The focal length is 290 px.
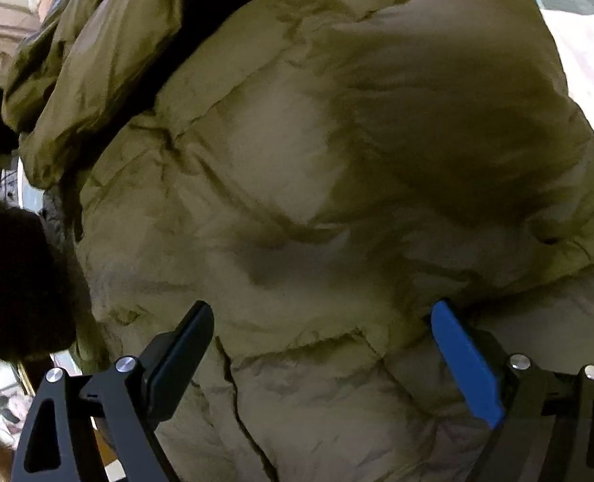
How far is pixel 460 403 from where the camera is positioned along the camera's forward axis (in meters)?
0.146

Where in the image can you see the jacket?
(329, 151)

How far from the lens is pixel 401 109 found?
0.391 ft

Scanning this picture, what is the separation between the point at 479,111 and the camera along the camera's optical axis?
10.3 cm

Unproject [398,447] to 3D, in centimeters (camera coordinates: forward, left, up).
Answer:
(16.4, -6.8, -15.2)

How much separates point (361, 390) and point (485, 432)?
0.314 ft

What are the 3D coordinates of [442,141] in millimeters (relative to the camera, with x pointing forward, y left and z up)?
(114, -64, 44)

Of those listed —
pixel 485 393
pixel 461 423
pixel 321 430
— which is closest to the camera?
pixel 485 393

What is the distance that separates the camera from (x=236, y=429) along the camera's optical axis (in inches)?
9.37

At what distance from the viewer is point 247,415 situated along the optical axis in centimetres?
23.0

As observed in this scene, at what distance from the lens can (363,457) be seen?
6.92 inches

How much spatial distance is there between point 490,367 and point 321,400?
0.161 metres

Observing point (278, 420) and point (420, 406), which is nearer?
point (420, 406)

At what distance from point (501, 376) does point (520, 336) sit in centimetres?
10.6

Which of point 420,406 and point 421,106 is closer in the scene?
point 421,106

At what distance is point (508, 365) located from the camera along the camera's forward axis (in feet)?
0.202

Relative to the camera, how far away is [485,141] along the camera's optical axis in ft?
0.346

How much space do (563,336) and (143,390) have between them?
0.204 meters
